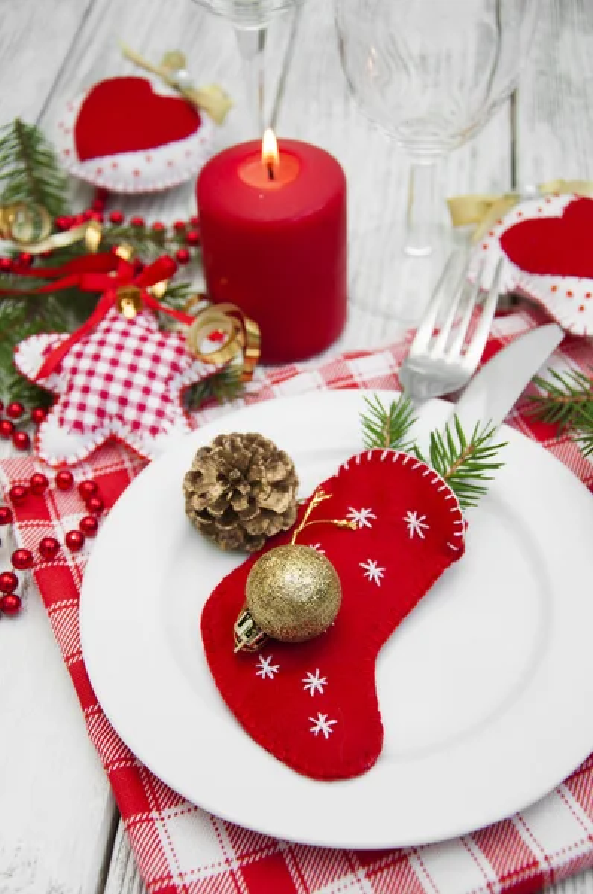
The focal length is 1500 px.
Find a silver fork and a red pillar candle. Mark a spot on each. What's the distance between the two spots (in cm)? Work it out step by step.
Silver fork: pixel (450, 340), depth ≈ 77.8 cm
Red pillar candle: pixel (277, 242), depth ≈ 75.3 cm
Offset in the image plane ≈ 10.1 cm
Depth offset = 77.8 - 75.3 = 2.5 cm
Total distance = √(offset in the image plane² + depth offset²) = √(10.1² + 2.5²) = 10.4 cm
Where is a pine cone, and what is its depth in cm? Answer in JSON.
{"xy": [240, 490], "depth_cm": 66.4}
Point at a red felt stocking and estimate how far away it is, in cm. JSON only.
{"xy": [374, 602], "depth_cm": 64.1}
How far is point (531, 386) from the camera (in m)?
0.765
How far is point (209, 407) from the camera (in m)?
0.777
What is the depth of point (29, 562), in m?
0.695
